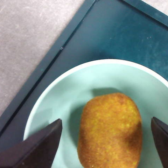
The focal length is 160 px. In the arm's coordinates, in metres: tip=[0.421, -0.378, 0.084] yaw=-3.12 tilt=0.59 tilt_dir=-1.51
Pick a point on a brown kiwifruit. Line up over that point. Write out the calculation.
Brown kiwifruit: at (110, 131)
Going straight down, the gripper lands at: (108, 122)
Offset right in the image ≈ 0.002 m
Offset up in the image ≈ -0.007 m
Image right, in the arm's axes = (cos(yaw), sin(yaw)) = (cos(-3.12), sin(-3.12)) = (-1.000, -0.022)
Image up, in the arm's axes = (-sin(yaw), cos(yaw)) = (0.022, -1.000)
Move = offset right * image right + offset up * image up = 0.002 * (-1.000, -0.022) + (-0.007) * (0.022, -1.000) = (-0.002, 0.007) m
Target = tip + move = (0.421, -0.378) + (-0.002, 0.007) = (0.419, -0.371) m
Length of the move = sqrt((-0.002)^2 + 0.007^2) = 0.007 m
Already lined up (within 0.02 m)? 0.007 < 0.02, so yes
